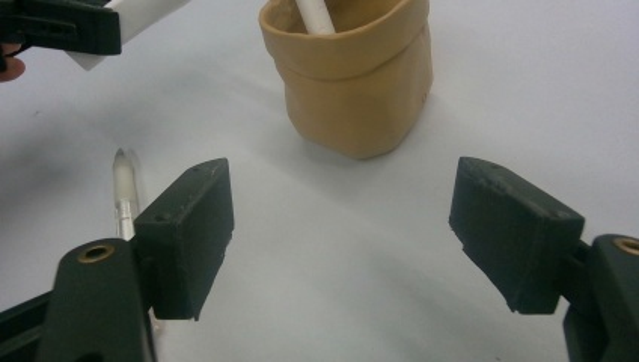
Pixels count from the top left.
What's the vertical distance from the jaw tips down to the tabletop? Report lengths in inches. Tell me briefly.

The fingertips are 1.9 inches off the tabletop.

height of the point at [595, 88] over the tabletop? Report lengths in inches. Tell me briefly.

The point at [595, 88] is 0.0 inches above the tabletop.

